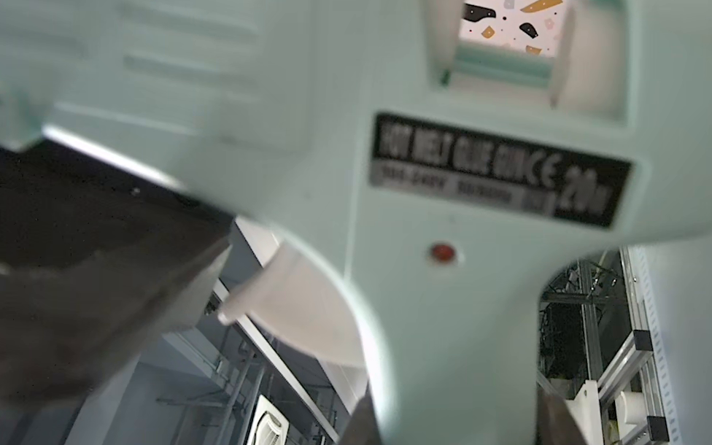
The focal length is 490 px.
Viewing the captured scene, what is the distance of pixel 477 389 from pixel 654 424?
761mm

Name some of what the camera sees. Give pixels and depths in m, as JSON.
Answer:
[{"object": "mint glue gun", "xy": [454, 176], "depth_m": 0.061}]

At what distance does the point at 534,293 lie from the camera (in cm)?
6.6

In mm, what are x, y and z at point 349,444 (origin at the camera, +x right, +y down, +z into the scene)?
(0, 33, 87)

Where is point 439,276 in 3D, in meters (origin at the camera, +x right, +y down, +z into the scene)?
(0.012, 0.007, 0.067)

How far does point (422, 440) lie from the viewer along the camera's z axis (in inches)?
3.11

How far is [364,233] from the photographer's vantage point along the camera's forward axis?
0.219ft

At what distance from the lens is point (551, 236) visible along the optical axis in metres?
0.061

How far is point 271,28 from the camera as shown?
5.8 cm

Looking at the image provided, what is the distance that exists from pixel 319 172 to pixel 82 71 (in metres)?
0.030

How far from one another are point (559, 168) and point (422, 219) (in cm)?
1.9

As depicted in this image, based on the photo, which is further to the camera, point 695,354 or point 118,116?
point 695,354

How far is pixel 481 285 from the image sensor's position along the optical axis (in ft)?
0.219

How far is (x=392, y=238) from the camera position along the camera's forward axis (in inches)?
2.61

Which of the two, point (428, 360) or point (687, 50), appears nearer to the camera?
point (687, 50)

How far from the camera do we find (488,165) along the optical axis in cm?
5.9

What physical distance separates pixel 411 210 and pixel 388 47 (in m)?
0.020

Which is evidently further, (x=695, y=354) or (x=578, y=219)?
(x=695, y=354)
